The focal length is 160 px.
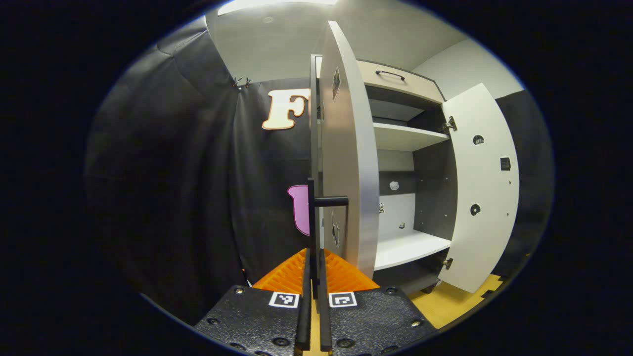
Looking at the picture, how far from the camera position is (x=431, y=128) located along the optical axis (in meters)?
0.215

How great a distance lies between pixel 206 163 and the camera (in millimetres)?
246

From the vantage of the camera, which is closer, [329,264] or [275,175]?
[329,264]

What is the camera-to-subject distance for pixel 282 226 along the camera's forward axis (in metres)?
0.324

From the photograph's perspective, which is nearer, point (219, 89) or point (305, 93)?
point (219, 89)

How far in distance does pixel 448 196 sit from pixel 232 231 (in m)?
0.431

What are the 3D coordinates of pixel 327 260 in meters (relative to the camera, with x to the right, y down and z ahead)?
(0.009, 0.072, 0.112)

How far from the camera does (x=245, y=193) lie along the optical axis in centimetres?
31.8

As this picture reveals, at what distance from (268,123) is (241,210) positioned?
0.756ft

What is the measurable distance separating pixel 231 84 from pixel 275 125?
177 mm

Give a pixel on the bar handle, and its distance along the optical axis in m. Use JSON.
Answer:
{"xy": [312, 217], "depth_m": 0.105}

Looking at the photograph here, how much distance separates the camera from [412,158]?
0.287 m

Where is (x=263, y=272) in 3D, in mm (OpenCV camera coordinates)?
(-129, 258, 315)

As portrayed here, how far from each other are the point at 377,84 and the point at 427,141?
0.423 feet

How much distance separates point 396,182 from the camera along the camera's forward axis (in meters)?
0.283

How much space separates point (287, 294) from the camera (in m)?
0.060

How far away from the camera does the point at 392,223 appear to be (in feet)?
0.921
